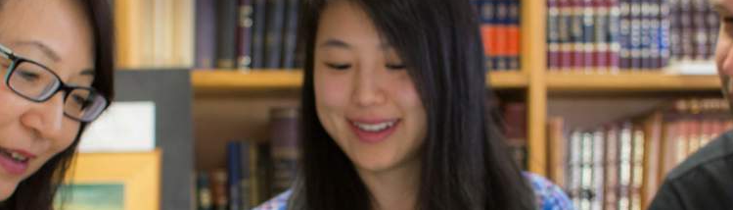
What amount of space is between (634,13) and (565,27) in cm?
16

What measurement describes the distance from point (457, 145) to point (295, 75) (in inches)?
29.5

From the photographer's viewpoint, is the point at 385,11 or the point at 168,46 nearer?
the point at 385,11

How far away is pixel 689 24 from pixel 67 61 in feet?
4.88

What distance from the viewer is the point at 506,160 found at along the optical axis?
1.57 m

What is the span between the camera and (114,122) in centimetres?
202

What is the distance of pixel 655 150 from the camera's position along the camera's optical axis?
230cm

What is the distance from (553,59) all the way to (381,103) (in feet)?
2.82

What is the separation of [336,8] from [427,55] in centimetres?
15

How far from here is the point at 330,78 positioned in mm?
1502

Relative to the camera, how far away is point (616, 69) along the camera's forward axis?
2242 mm

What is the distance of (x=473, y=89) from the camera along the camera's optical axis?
59.1 inches

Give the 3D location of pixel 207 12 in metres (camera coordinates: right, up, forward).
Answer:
(-0.34, 0.20, 2.23)

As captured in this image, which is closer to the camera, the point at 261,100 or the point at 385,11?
the point at 385,11

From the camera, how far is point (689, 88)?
2367 mm

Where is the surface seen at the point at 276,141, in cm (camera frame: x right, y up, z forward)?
(-19, -8, 221)

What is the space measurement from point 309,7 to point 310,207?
298 millimetres

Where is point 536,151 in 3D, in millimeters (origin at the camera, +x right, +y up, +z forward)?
(355, -97, 2170)

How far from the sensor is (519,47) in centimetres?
223

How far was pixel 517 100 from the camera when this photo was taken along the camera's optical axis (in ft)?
7.57

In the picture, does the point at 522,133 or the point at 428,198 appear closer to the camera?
the point at 428,198
